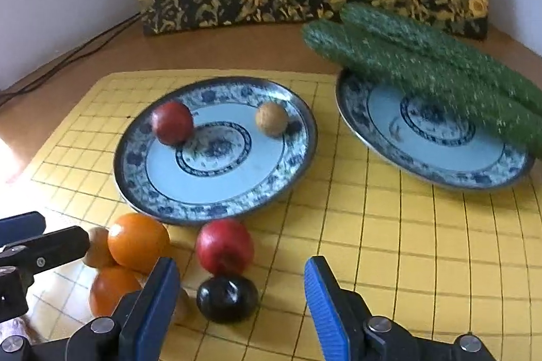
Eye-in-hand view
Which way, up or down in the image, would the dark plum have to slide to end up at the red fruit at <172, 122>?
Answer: up
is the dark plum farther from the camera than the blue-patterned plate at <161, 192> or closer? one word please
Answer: closer
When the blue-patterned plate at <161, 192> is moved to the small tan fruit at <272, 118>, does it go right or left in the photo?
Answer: right
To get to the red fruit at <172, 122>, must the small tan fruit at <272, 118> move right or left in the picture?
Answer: left
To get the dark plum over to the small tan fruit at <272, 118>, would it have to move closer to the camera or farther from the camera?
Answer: farther
